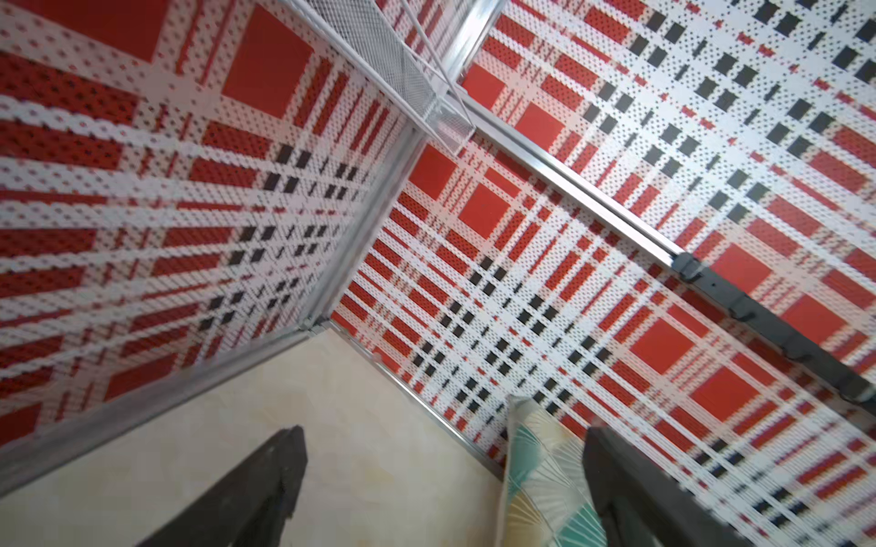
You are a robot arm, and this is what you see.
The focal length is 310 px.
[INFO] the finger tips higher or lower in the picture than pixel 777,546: higher
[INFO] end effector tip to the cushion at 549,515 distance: 35 cm
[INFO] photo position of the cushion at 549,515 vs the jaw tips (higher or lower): lower
